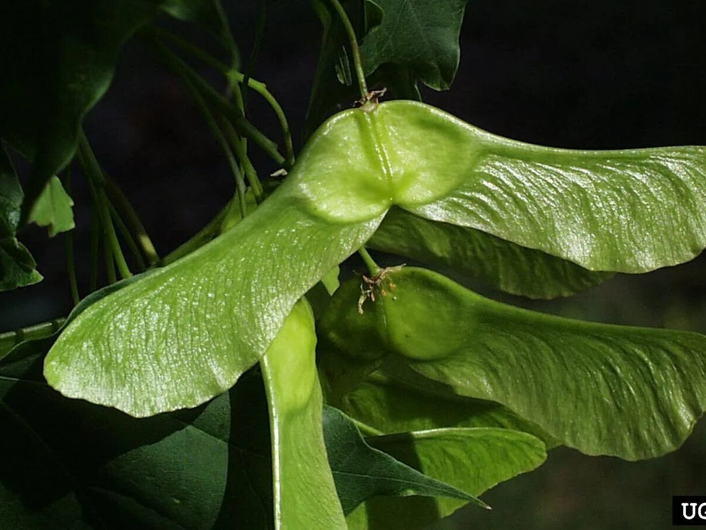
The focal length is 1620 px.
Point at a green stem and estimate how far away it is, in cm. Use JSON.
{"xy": [215, 100], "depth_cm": 19.1}
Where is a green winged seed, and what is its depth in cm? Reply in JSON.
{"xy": [347, 209], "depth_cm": 17.9}
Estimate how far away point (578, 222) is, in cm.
18.1
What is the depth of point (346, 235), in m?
0.178
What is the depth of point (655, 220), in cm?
18.2
